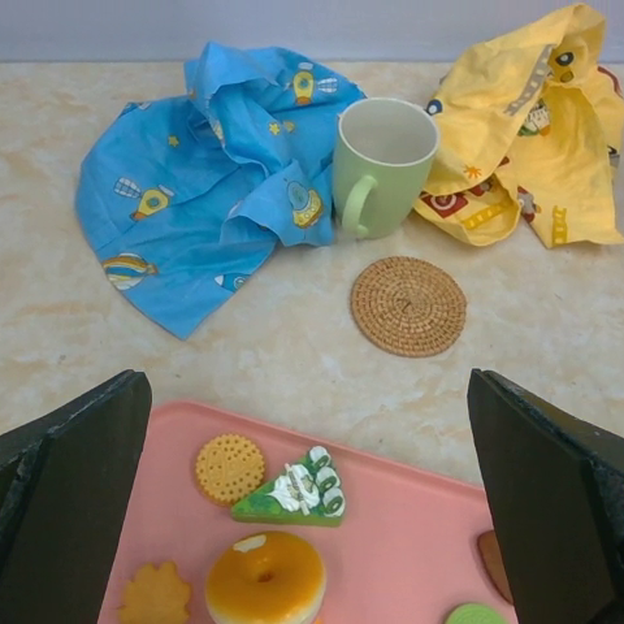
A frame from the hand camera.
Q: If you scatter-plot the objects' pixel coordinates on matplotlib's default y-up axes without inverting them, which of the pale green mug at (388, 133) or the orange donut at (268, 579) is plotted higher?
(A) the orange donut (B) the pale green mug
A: (A) the orange donut
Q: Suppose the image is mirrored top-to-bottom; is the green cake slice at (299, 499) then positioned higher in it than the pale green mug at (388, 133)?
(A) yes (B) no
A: (A) yes
